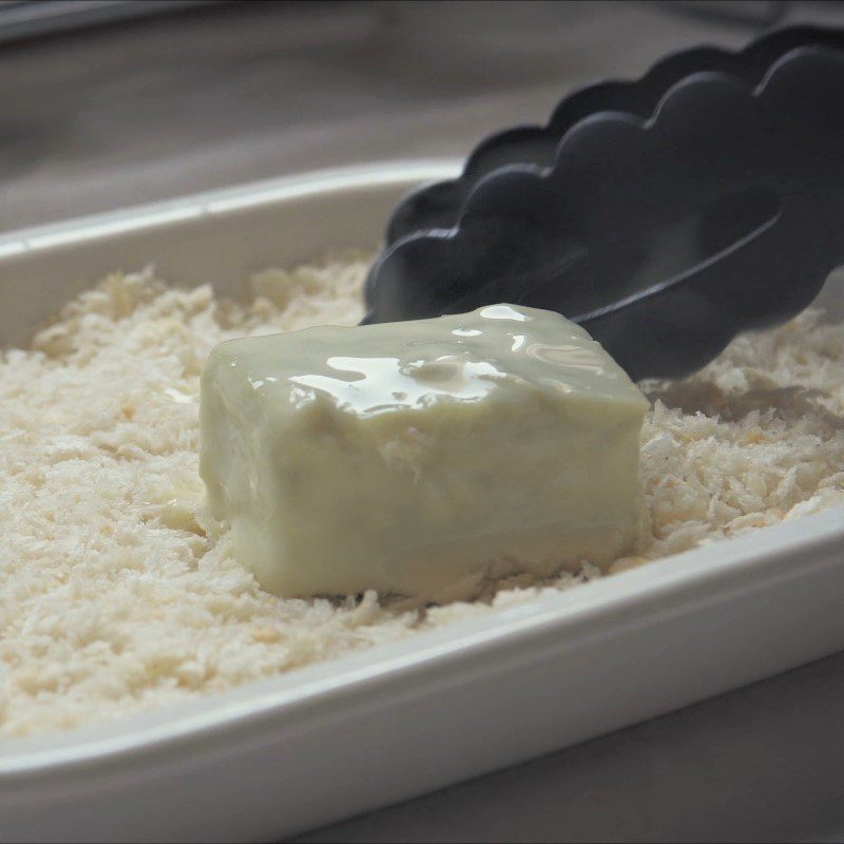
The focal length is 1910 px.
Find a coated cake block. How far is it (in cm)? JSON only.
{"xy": [422, 453], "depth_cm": 29.1}
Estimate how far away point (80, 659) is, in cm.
28.0
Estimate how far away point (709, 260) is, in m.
0.354
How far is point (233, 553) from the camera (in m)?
0.308
